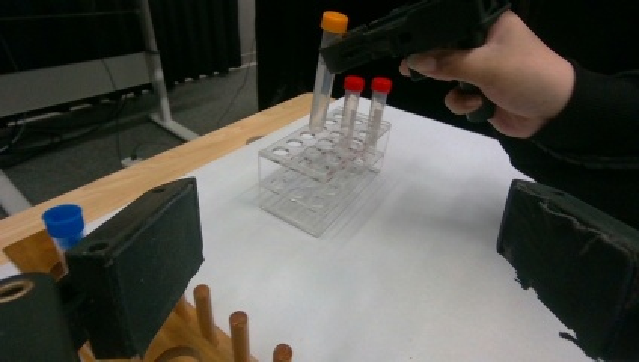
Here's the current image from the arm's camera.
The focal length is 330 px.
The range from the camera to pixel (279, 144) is 13.6in.
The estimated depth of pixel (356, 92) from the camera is 14.2in.
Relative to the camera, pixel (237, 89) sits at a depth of 93.2in.
